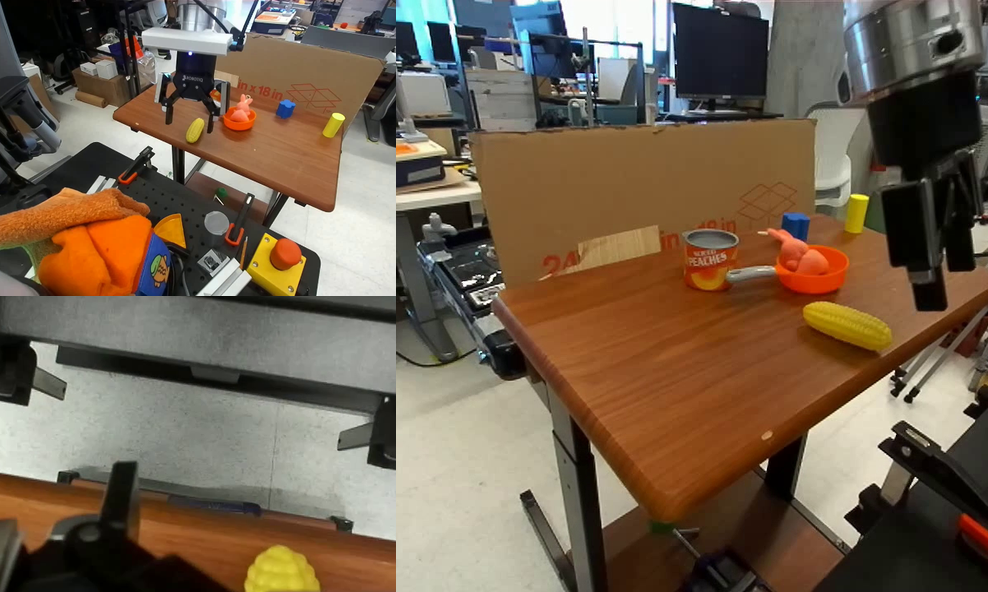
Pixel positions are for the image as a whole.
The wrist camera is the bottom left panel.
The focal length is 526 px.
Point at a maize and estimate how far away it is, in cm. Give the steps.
Position in the image: (280, 573)
Edges: (246, 576), (312, 566)
Size in pixels = sqrt((312 - 246)**2 + (576 - 566)**2) = 67 px
Physical size ~ 2.8 cm
Distance = focal length * physical size / size in pixels = 526 * 2.8 / 67 = 22.0 cm
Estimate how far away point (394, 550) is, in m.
0.25
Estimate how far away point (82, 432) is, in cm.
102.9
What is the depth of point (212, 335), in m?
0.29
